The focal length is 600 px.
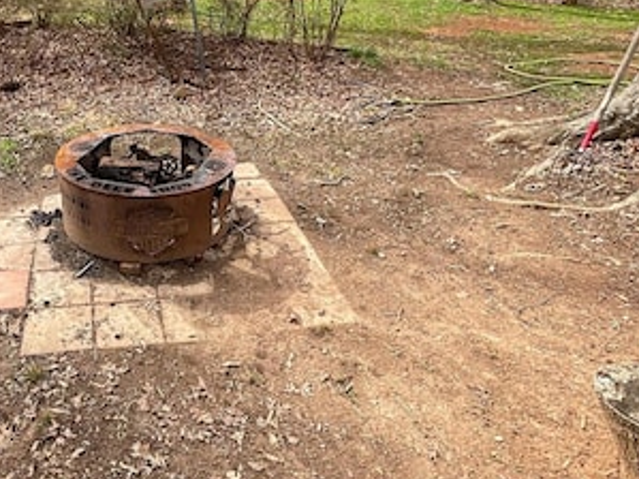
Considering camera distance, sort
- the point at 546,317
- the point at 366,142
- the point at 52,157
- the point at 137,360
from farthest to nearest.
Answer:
the point at 366,142
the point at 52,157
the point at 546,317
the point at 137,360

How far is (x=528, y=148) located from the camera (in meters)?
5.39

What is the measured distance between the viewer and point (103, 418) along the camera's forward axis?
245 cm

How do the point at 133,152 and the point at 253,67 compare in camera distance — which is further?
the point at 253,67

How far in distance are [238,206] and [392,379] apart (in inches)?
67.5

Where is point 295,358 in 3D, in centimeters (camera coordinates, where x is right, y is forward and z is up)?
(-14, 295, -54)

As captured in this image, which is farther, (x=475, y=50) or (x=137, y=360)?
(x=475, y=50)

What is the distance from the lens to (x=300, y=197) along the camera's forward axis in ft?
14.4

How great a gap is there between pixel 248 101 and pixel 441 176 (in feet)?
7.22

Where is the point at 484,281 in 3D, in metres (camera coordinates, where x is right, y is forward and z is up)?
(0.88, 3.75, -0.21)

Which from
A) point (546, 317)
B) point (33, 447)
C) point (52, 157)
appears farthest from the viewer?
point (52, 157)

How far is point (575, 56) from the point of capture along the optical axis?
838 centimetres

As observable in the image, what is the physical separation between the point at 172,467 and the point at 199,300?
1.05 meters

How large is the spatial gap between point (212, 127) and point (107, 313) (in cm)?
283

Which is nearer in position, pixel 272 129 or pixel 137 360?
pixel 137 360

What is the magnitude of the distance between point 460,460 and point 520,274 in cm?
153

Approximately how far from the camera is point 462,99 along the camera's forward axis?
21.4ft

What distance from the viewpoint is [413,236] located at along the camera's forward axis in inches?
162

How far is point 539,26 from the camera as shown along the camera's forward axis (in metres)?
10.1

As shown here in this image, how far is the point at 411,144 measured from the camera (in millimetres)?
5467

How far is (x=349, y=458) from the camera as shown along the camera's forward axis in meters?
2.52

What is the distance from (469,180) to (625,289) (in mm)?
1411

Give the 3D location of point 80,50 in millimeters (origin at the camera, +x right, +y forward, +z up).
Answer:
(-2908, 6701, 2308)
